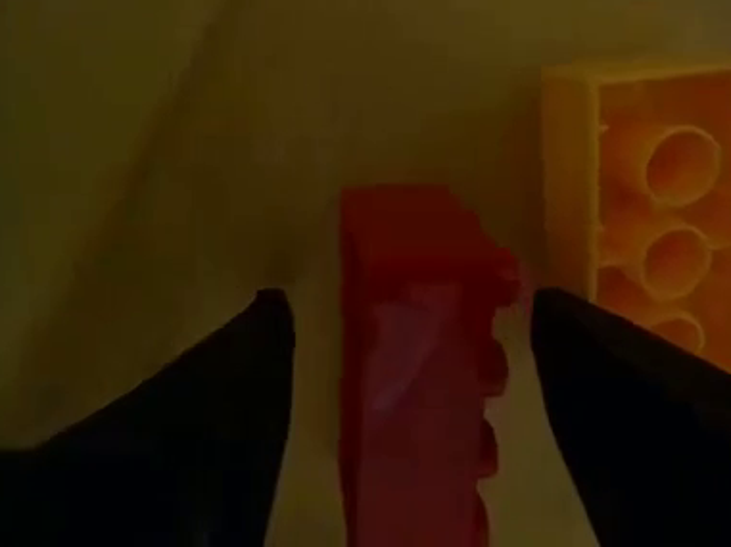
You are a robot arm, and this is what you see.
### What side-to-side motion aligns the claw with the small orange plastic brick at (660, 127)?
3.5 cm to the right

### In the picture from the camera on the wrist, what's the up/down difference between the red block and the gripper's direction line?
1.7 cm up

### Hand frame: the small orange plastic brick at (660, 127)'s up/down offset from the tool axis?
3.5 cm up

